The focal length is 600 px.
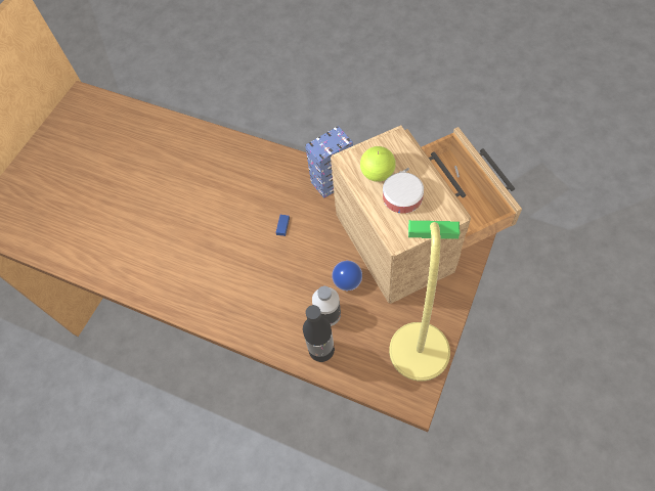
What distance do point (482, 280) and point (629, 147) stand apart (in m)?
0.909

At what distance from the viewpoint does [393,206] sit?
1.240 meters

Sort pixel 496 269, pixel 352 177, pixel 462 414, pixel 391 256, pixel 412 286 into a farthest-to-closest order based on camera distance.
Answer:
pixel 496 269
pixel 462 414
pixel 412 286
pixel 352 177
pixel 391 256

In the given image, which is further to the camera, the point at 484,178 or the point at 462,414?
the point at 462,414

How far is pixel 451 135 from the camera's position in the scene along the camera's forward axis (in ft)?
4.829

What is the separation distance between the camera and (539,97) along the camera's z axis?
2.697m

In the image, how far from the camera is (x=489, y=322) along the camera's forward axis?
7.270 ft

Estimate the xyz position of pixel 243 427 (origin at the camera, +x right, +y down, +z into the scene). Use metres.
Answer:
(-0.293, 0.631, 2.094)

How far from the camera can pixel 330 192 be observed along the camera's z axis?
1578mm

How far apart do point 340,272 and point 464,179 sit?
38.6cm

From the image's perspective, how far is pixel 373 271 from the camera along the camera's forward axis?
1.439 metres

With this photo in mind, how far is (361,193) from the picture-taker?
128.8 centimetres

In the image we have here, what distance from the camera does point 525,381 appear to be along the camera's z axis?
2.107m

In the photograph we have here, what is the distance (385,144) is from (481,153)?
27.2 cm

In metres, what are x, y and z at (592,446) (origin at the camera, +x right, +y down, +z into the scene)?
(0.875, 0.665, 1.992)

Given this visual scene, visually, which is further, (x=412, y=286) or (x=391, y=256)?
(x=412, y=286)

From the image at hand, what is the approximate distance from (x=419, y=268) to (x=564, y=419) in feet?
3.519
